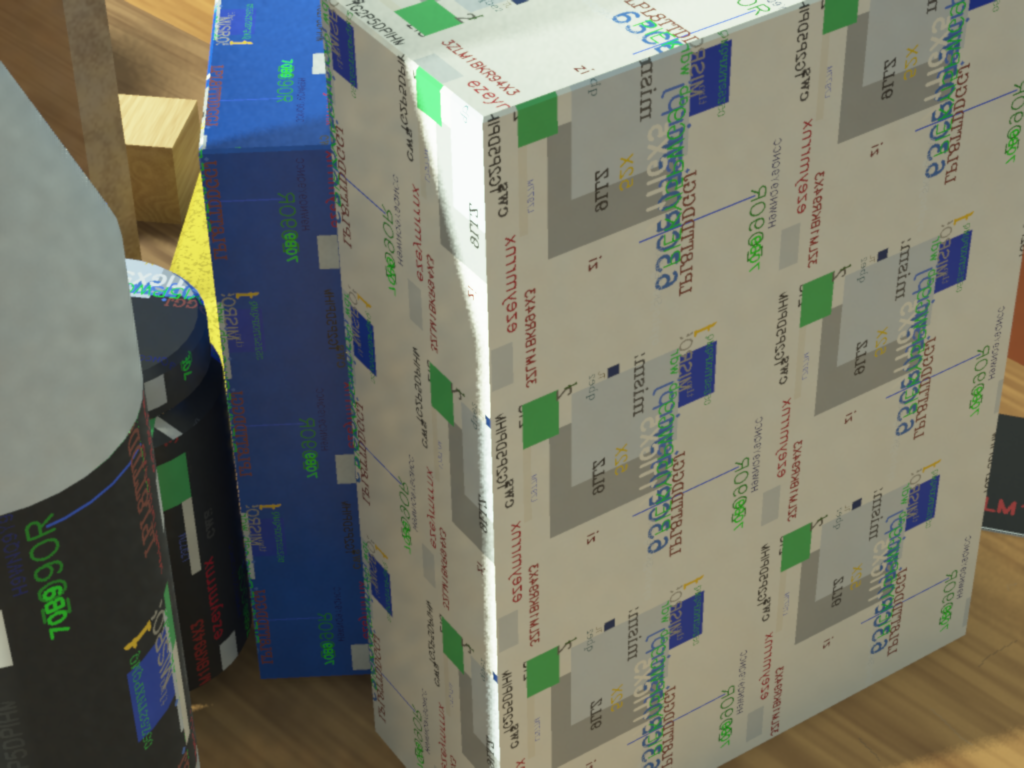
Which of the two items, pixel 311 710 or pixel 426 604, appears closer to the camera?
pixel 426 604

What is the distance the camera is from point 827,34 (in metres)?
0.47

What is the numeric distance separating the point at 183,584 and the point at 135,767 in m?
0.08

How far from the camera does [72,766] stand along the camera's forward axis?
49.0 centimetres

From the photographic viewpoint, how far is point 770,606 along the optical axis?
1.847 feet

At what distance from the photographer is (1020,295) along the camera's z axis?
6.068 ft

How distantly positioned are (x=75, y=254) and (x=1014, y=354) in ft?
4.71

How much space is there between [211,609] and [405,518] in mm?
87

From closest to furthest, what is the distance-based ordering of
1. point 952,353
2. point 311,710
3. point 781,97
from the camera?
point 781,97
point 952,353
point 311,710

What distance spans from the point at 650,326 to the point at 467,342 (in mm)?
42

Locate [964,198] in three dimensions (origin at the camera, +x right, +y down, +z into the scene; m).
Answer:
(0.103, -0.042, 0.521)

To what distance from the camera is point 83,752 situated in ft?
1.61

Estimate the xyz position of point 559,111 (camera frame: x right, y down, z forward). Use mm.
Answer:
(9, -52, 435)

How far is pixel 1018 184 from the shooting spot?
530mm

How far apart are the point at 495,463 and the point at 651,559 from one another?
0.212 ft

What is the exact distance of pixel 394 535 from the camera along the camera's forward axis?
0.54 m

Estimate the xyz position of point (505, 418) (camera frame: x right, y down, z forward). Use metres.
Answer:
(-0.001, 0.007, 0.471)

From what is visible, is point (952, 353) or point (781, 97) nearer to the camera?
point (781, 97)

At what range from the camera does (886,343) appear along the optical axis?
53.3 centimetres

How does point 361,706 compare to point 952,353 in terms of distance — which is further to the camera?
point 361,706

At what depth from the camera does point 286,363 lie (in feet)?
1.79

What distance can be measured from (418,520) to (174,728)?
72mm

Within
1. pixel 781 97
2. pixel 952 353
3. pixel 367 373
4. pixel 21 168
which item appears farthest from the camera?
pixel 952 353
